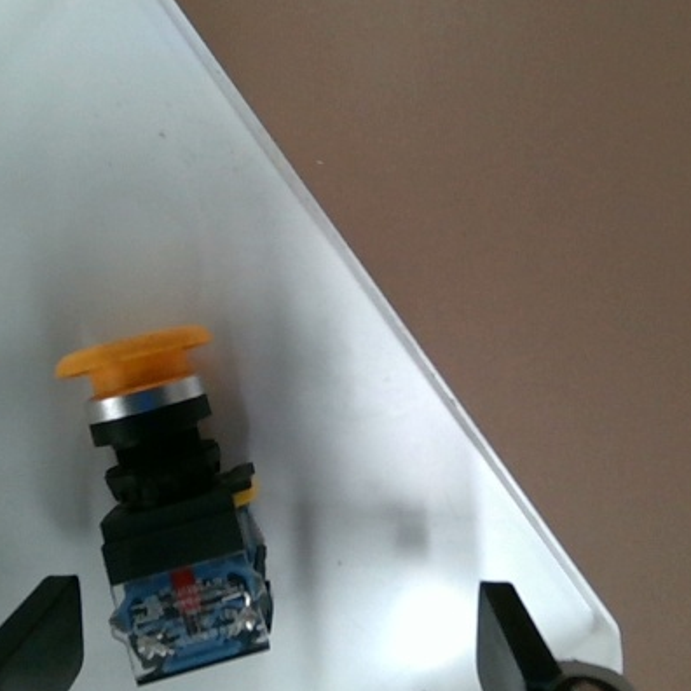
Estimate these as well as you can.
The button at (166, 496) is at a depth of 16.3 cm.
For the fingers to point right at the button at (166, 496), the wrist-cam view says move up.
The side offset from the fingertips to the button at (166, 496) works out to 2.9 cm to the left.
